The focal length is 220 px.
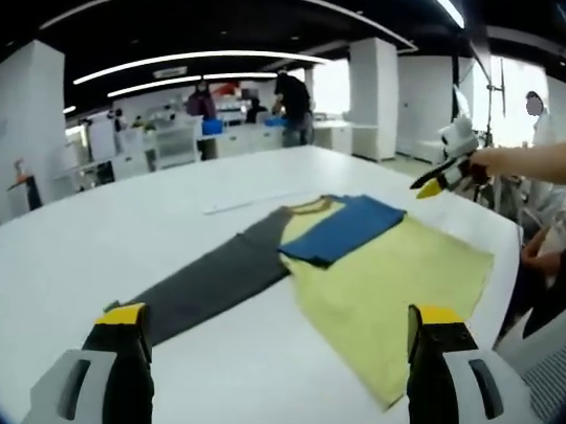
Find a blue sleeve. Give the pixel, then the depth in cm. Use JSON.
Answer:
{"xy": [345, 229], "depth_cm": 41.9}

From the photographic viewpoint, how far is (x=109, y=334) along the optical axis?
0.06m

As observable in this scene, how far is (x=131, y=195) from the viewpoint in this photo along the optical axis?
66.5 cm

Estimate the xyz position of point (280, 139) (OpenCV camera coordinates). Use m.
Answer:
(-0.030, -0.879, 2.614)

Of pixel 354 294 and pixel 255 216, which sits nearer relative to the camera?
pixel 354 294

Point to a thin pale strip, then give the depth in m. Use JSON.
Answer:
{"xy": [248, 202], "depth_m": 0.562}

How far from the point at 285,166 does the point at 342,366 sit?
2.510ft

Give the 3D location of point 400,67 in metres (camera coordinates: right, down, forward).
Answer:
(2.801, -3.415, 3.890)

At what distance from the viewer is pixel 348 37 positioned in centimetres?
352.9

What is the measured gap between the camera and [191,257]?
35.8 centimetres

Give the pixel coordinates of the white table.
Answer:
[60, 250]

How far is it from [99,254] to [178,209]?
243 millimetres

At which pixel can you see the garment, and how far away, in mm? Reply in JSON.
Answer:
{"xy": [385, 282], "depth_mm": 289}

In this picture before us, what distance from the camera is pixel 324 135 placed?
3.01 m

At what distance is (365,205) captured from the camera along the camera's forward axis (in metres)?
0.52

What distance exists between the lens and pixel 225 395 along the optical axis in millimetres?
154

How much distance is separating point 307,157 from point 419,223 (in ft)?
2.21

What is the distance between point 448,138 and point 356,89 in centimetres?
459.4

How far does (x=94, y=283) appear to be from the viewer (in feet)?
0.89

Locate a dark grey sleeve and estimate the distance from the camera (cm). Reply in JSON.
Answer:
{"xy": [212, 282], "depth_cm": 30.4}

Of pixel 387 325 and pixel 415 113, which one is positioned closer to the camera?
pixel 387 325

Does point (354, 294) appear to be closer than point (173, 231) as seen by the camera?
Yes

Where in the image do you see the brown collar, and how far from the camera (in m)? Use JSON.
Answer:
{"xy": [313, 206], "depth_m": 0.519}
